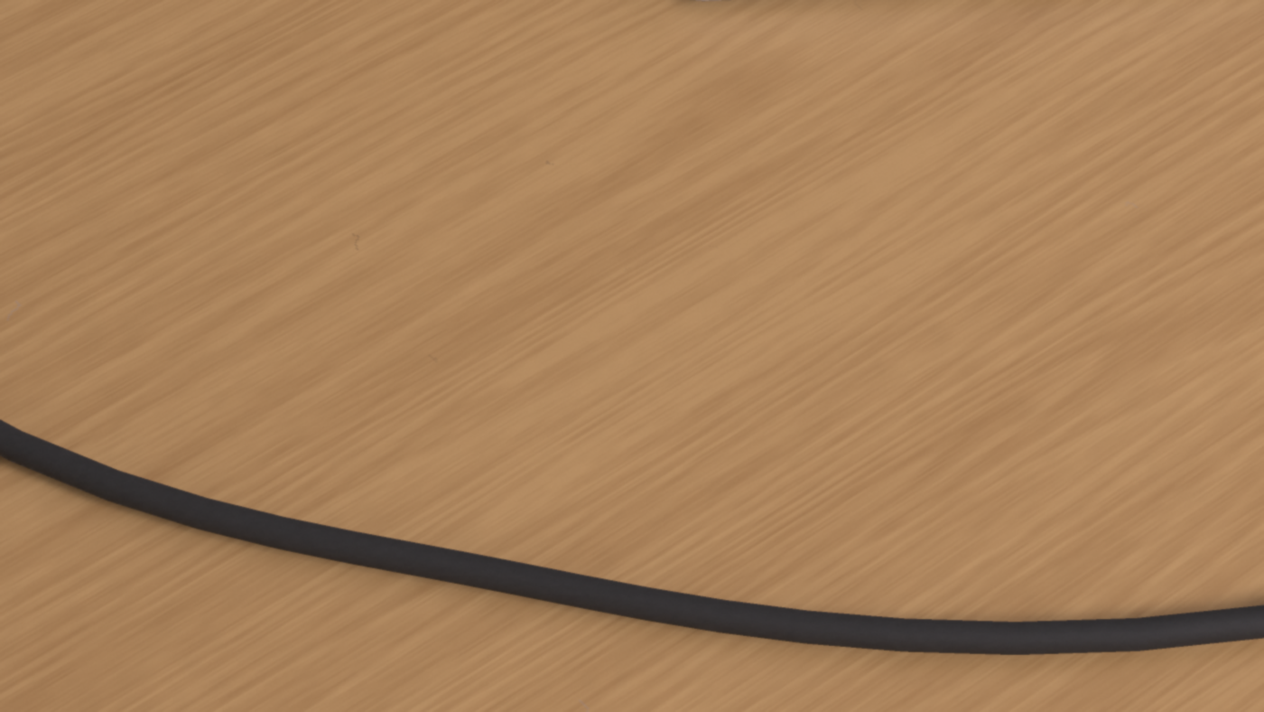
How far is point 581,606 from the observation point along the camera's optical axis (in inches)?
21.21

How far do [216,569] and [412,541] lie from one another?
2.9 centimetres

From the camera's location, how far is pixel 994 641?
53.5cm

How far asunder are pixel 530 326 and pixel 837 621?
0.074 meters

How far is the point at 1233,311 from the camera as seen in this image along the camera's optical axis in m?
0.584

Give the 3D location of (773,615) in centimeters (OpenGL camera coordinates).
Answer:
(2.0, -3.7, -53.6)

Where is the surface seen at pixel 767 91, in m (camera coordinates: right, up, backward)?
(0.022, 0.043, -0.612)

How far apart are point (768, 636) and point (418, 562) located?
5.2cm

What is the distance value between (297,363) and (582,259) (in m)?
0.049

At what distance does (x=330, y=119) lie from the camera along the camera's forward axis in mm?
604

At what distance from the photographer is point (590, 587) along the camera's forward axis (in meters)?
0.538

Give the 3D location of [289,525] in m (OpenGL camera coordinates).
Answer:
(-0.050, -0.025, -0.543)

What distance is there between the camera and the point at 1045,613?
21.41 inches

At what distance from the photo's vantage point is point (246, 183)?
0.594 meters

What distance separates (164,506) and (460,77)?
102 millimetres

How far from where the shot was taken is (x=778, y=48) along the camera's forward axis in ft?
2.029

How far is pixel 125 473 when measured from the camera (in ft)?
1.800

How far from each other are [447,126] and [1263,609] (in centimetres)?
15.5
